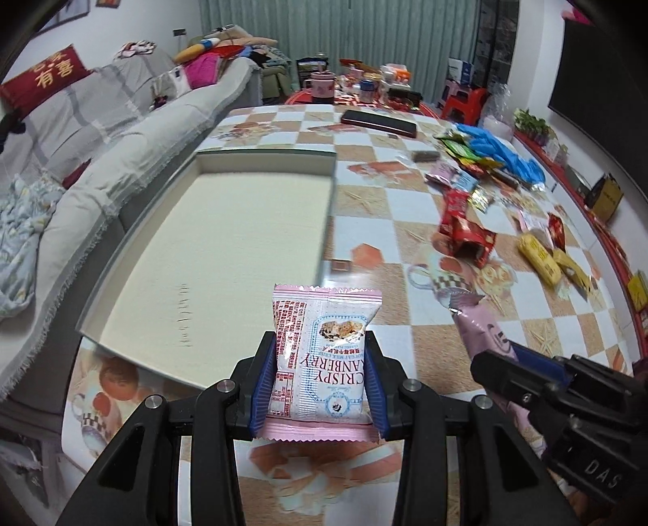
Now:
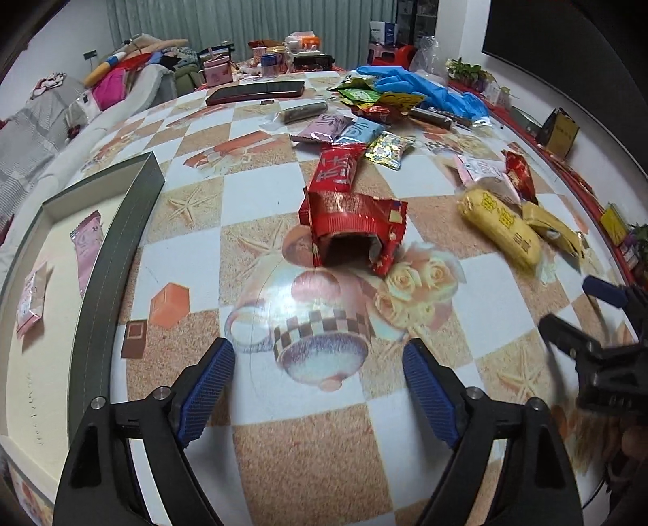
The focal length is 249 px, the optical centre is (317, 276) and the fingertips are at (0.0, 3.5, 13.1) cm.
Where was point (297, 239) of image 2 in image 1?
[438, 239]
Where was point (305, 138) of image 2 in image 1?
[433, 178]
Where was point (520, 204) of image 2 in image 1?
[553, 249]
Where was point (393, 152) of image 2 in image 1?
[483, 201]
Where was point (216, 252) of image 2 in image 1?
[392, 234]
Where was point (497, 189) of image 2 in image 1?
[540, 237]
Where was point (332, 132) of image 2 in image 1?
[449, 178]
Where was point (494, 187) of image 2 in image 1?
[539, 235]
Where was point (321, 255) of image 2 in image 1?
[453, 250]
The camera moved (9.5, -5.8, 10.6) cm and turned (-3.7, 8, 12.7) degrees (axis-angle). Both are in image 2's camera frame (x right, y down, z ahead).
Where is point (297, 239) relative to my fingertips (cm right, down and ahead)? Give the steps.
Same point in image 1: (438, 239)
Lens distortion: too large to triangulate
Estimated depth ≈ 15.3 cm
Right of the camera = (x - centre x) · depth / focal length = (297 - 317) · 15.3 / 249 = -1.2 cm
Down from the camera = (y - centre y) · depth / focal length = (239 - 276) · 15.3 / 249 = -2.3 cm
Offset = (right, down, depth) - fingertips = (-1.2, -2.3, 15.3) - (0.0, 3.5, 13.1) = (-1.2, -5.8, 2.2) cm
Is that point where the fingertips would close? no
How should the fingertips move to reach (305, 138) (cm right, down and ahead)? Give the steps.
Same point in image 1: (433, 178)
Lens distortion: too large to triangulate
Estimated depth ≈ 19.9 cm
Right of the camera ≈ -1.1 cm
Down from the camera ≈ -12.4 cm
Offset = (right, down, depth) - fingertips = (-1.1, -12.4, 19.9) - (0.0, 3.5, 13.1) = (-1.1, -15.9, 6.8) cm
Is that point where the fingertips would close? no
